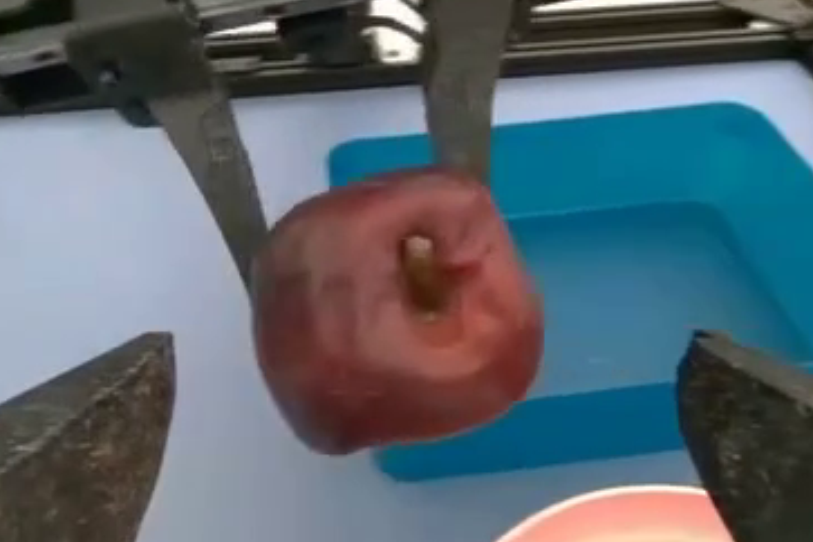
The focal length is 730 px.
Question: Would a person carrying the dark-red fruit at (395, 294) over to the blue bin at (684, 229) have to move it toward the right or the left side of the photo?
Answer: right

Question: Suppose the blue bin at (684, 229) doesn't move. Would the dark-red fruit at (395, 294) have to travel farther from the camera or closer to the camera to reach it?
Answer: farther

